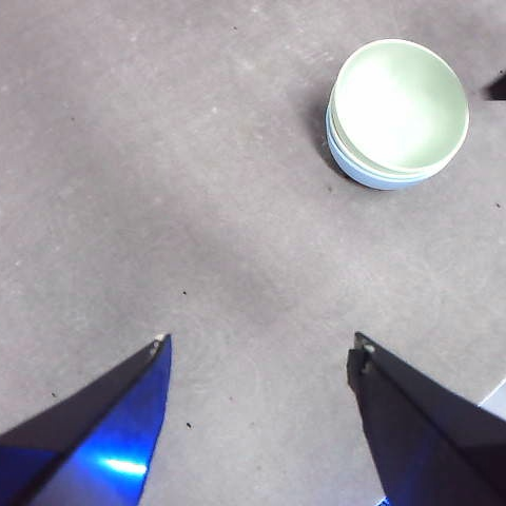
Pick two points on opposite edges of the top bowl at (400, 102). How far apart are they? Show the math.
Real size ≈ 14.1 cm
Edge pixels: (334, 86), (468, 126)
Apparent size = √((468 - 334)² + (126 - 86)²) = 140 px
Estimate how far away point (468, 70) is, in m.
0.59
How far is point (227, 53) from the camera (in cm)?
58.8
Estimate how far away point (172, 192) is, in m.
0.51
